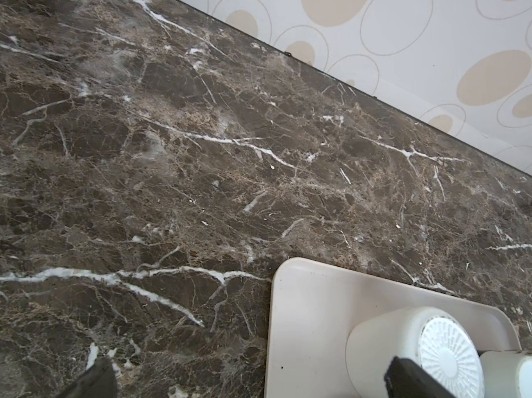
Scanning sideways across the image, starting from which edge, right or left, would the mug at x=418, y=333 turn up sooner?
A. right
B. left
A. right
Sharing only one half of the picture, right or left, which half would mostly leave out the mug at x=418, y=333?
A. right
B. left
B. left
